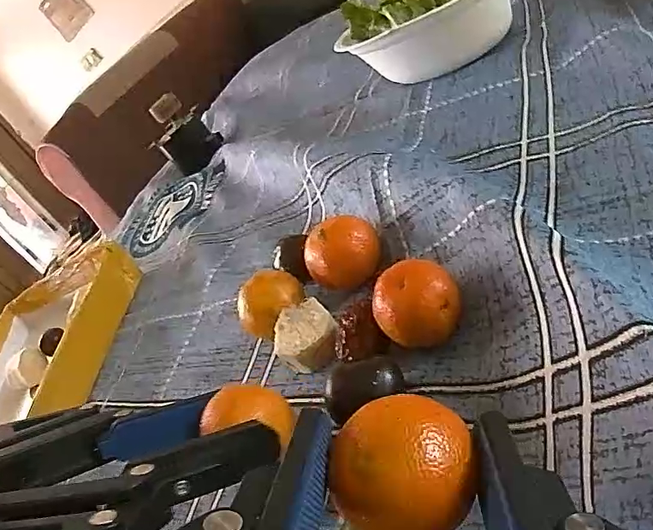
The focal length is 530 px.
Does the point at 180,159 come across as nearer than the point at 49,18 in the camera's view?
Yes

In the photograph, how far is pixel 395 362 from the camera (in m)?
0.18

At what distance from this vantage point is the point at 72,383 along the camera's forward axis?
0.35 m

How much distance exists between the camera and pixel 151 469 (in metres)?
0.15

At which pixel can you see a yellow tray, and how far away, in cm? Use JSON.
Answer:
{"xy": [84, 327], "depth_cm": 37.9}

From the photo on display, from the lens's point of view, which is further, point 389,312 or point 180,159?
point 180,159

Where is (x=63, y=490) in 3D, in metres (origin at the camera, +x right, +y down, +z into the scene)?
(-0.081, 0.065, 0.133)

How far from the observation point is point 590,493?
0.390ft

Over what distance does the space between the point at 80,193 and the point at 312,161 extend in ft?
4.52

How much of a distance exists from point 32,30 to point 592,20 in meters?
3.05

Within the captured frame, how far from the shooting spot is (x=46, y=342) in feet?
1.45

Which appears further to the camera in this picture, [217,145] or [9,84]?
[9,84]

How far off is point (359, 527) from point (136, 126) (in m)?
1.62

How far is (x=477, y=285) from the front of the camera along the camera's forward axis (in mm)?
194

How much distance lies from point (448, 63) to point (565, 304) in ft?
0.81

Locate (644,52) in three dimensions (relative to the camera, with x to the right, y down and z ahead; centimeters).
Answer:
(16.6, -11.8, 22.8)

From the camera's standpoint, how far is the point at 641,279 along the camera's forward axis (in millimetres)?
156

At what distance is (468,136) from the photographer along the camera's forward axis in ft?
0.94
